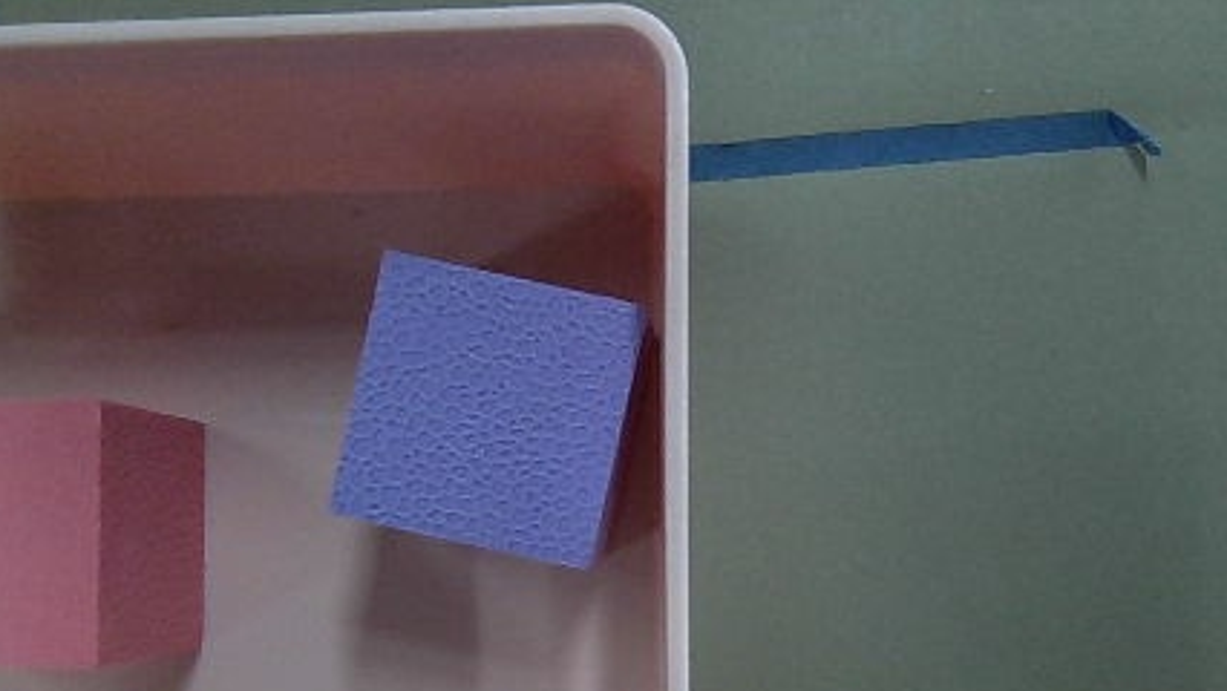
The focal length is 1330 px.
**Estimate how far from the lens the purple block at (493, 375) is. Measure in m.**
The camera is 0.299 m from the purple block at (493, 375).

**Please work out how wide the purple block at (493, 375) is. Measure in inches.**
2.4 in or so.

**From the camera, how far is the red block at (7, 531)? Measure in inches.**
About 11.8 in.

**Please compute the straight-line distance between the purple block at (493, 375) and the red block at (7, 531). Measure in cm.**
11.5 cm

